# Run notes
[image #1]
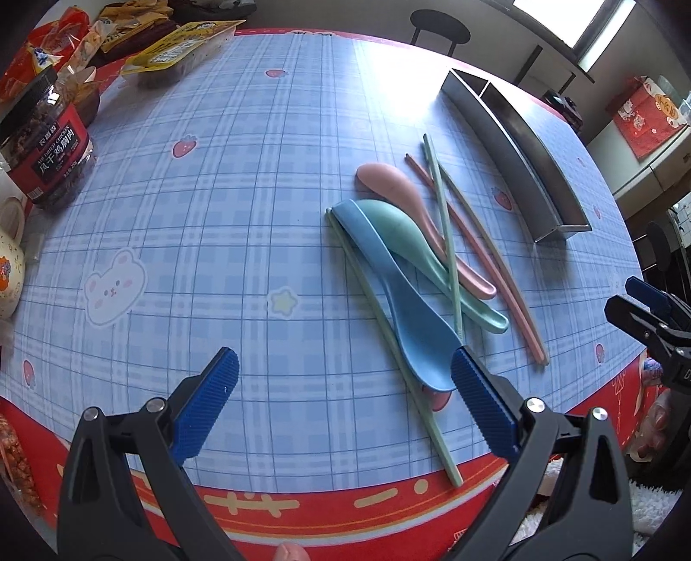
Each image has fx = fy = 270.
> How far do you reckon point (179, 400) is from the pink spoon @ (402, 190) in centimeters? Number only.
18.9
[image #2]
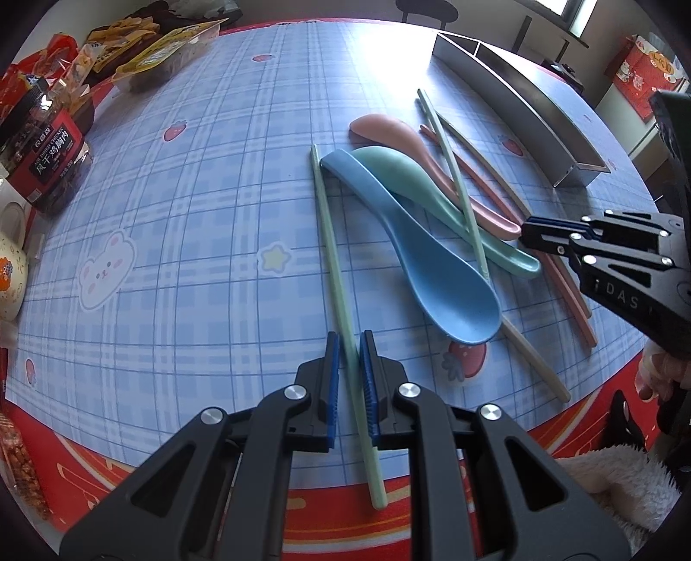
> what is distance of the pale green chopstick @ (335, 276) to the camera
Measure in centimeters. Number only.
14.2
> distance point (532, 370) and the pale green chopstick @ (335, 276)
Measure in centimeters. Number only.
13.6
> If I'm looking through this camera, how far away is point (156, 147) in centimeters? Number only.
17.5
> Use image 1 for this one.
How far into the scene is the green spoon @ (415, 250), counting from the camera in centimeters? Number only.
17.9
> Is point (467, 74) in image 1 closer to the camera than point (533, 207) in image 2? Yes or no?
No.
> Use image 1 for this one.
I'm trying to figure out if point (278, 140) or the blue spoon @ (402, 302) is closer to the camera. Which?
blue spoon @ (402, 302)
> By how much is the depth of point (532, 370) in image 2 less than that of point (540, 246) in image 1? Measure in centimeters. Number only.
10.2
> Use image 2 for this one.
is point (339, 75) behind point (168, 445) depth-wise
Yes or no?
Yes.
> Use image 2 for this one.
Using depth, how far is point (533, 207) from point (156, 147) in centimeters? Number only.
33.2
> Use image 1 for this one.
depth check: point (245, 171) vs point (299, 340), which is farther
point (245, 171)
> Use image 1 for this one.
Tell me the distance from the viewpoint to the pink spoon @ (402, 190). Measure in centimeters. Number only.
19.1
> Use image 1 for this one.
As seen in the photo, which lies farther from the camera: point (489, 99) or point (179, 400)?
point (489, 99)
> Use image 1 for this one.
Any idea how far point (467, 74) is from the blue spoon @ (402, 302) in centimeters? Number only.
37.7
